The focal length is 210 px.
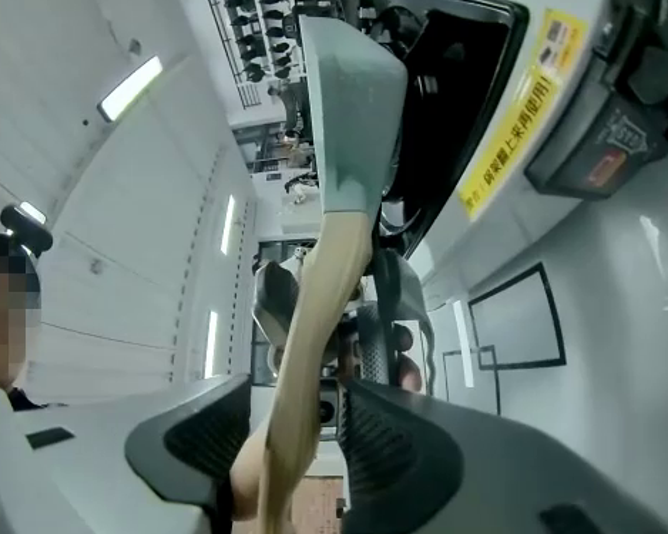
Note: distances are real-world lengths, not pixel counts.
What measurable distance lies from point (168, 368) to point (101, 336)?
1039 millimetres

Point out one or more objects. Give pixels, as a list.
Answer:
- handle (305, 341)

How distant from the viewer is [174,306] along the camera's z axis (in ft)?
7.236

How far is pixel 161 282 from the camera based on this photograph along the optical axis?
200.4 cm

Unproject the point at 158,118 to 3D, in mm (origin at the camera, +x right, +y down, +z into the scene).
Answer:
(-2057, -1865, 1779)

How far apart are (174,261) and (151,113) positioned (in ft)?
6.188

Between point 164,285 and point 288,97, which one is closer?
point 288,97

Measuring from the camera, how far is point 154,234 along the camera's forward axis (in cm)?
190.8

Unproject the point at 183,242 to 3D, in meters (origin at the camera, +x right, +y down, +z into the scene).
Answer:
(-2.032, -0.344, 2.460)

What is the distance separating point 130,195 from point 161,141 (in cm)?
93.7

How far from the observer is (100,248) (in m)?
1.183

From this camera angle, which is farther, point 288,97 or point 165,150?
point 165,150

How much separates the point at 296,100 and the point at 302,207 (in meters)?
3.050

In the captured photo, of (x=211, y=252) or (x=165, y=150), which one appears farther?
(x=211, y=252)

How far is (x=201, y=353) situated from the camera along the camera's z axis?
8.400 ft

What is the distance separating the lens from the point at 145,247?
1.766 meters

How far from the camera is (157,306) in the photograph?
74.53 inches

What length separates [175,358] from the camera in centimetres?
209.7
